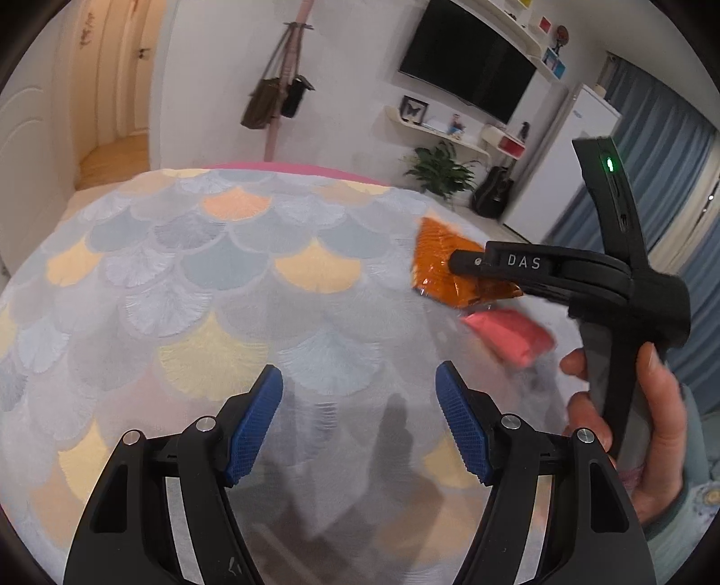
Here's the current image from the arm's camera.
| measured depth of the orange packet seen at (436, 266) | 207 mm |
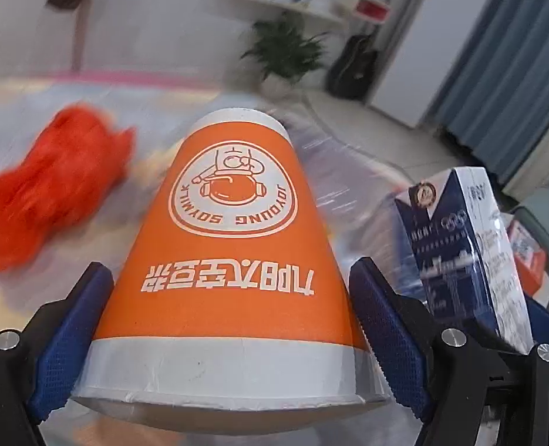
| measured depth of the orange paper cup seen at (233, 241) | 102 mm |
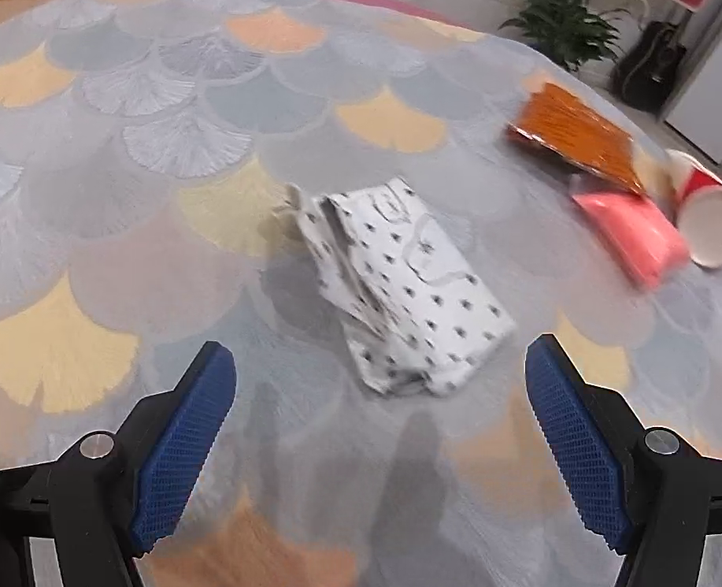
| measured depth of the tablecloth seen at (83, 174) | 167 mm |
